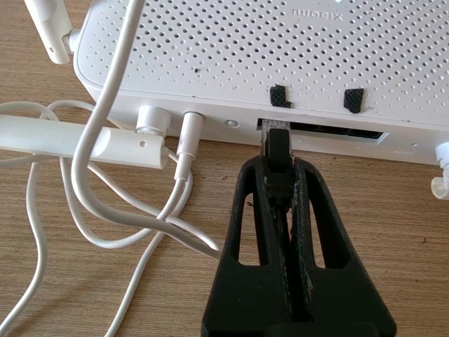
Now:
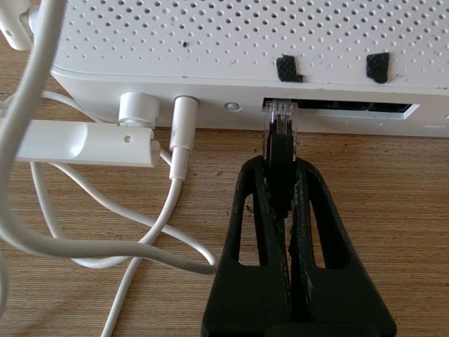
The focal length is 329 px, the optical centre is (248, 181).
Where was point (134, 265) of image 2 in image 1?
[148, 252]
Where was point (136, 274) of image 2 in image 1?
[150, 260]
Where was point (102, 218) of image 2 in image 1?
[122, 211]
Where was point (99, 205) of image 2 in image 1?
[121, 200]
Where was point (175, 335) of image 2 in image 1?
[181, 313]
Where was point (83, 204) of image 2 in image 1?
[107, 198]
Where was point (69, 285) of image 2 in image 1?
[92, 267]
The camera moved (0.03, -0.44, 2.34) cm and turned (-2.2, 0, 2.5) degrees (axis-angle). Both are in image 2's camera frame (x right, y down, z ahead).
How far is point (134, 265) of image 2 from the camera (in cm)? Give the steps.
Same point in image 1: (148, 252)
Lens distortion: small
Corrected for the turn = (148, 252) rotated by (2.2, 0, -2.5) degrees = (152, 243)
Parallax in y = 243 − 265 = -22 px
Pixels from centre = 243 − 181 = 62 px
Depth = (focal length × move down − pixels from centre × move ahead) / parallax = (329 × (-0.44) − 62 × 2.34) / (-22) = (-144.76 − 145.08) / (-22) = -289.84 / (-22) = 13.2 cm
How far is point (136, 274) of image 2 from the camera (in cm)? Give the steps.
Same point in image 1: (150, 260)
Lens distortion: small
Corrected for the turn = (150, 260) rotated by (2.2, 0, -2.5) degrees = (154, 251)
Parallax in y = 251 − 274 = -23 px
Pixels from centre = 251 − 181 = 70 px
Depth = (focal length × move down − pixels from centre × move ahead) / parallax = (329 × (-0.44) − 70 × 2.34) / (-23) = (-144.76 − 163.8) / (-23) = -308.56 / (-23) = 13.4 cm
